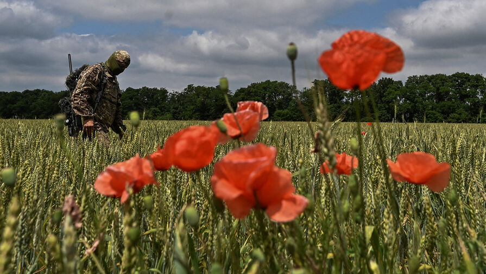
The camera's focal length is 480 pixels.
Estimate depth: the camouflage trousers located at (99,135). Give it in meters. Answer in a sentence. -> The camera is 4.96 m from the camouflage trousers located at (99,135).
